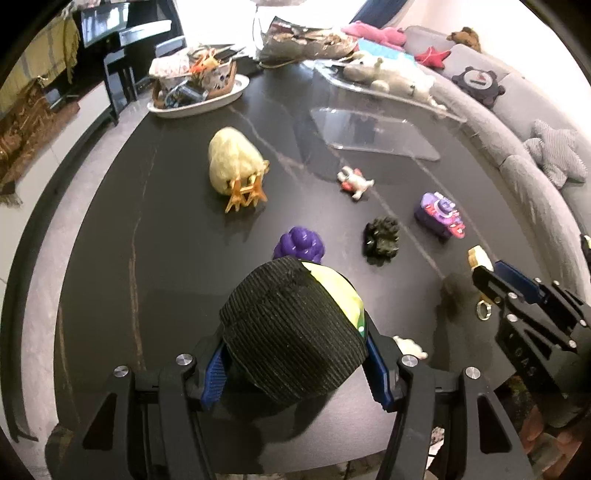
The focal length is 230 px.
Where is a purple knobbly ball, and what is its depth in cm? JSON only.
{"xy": [302, 244], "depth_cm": 16.7}
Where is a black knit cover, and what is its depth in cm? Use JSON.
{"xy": [288, 334], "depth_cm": 6.9}
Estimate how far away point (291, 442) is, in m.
0.121
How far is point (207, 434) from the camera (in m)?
0.116
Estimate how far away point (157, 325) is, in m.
0.152
